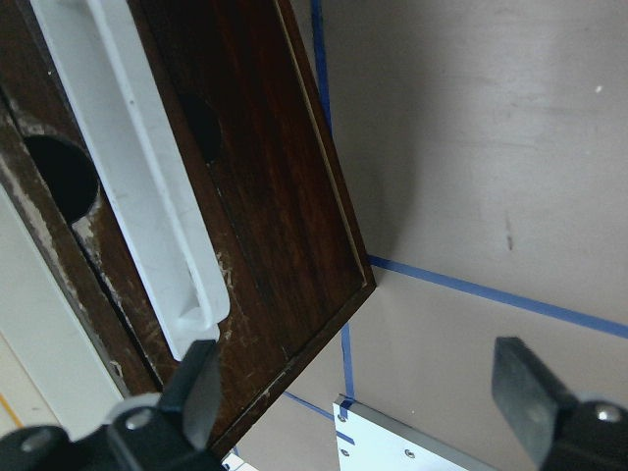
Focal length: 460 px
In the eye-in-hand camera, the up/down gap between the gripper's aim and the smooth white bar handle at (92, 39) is 110 millimeters up.
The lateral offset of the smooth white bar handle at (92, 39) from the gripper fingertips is 106 millimeters left.
